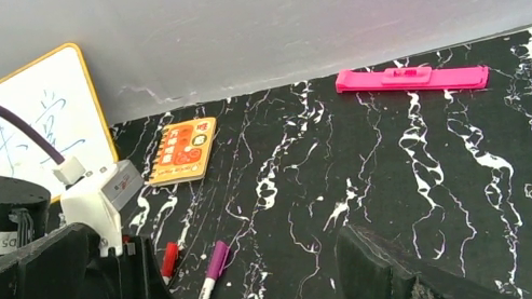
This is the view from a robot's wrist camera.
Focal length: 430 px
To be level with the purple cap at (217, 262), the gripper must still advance 0.129 m.
